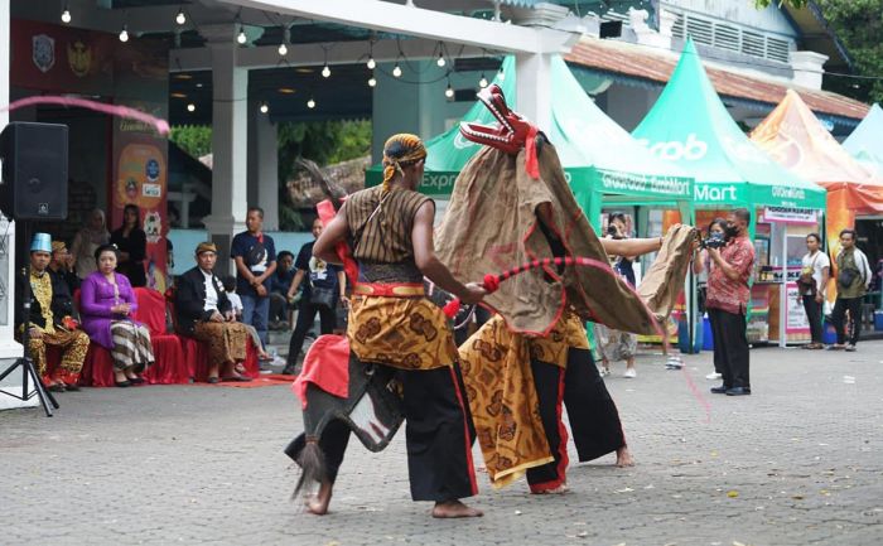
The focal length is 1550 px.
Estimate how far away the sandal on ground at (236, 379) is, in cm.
1585.2
